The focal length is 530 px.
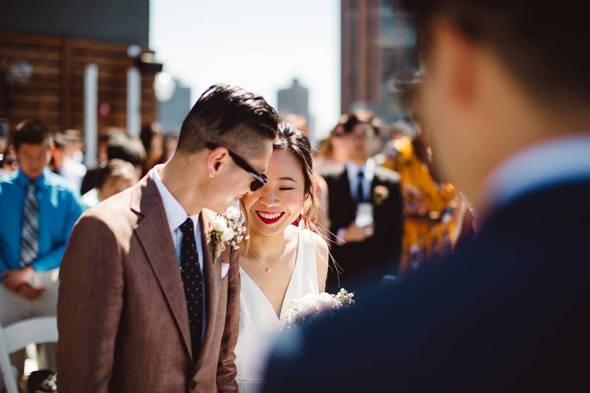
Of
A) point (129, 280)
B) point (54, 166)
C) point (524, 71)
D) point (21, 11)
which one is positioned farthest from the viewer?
point (21, 11)

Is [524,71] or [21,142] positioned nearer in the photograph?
[524,71]

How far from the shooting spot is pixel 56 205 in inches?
175

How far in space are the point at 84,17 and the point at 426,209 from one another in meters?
8.62

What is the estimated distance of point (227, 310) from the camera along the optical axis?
7.22 ft

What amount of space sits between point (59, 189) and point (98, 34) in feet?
24.8

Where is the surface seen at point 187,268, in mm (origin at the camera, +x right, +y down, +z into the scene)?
(-387, 261, 1925)

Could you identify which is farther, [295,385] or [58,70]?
[58,70]

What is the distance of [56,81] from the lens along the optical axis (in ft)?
35.2

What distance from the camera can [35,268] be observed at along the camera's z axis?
14.2 feet

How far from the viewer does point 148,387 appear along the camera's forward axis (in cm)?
176

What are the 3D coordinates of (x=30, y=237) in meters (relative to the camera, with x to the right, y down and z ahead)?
(-2.17, 0.34, 4.37)

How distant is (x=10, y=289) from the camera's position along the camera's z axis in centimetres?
428

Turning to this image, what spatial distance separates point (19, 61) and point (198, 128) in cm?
984

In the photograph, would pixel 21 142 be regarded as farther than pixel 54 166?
No

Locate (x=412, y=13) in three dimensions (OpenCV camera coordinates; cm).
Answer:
(16, -24, 70)

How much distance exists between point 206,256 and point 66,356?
22.9 inches

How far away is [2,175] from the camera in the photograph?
460 centimetres

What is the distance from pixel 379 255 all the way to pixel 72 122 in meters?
8.14

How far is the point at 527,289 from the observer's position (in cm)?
53

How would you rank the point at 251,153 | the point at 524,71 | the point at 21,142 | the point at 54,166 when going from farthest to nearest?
the point at 54,166 → the point at 21,142 → the point at 251,153 → the point at 524,71

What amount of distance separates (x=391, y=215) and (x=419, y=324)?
191 inches

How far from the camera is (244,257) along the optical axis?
2.71 metres
